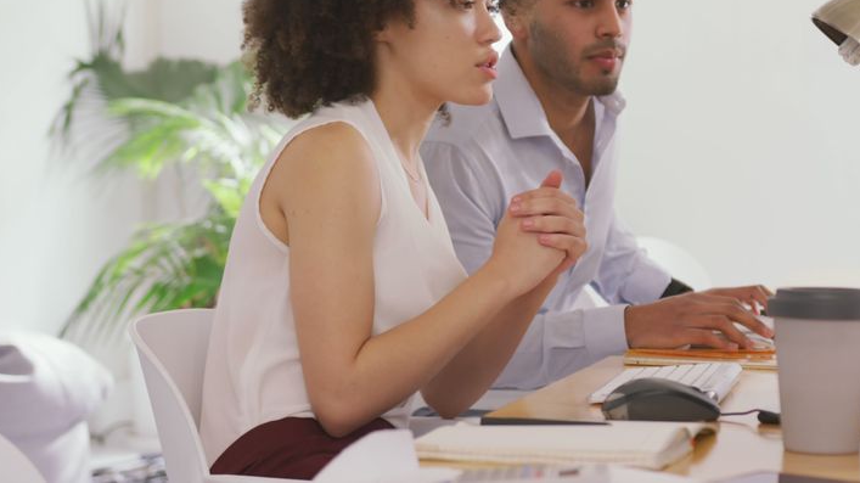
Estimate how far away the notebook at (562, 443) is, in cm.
106.6
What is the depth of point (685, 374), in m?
1.505
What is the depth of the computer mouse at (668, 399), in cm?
125.0
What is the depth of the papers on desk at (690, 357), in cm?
181.2
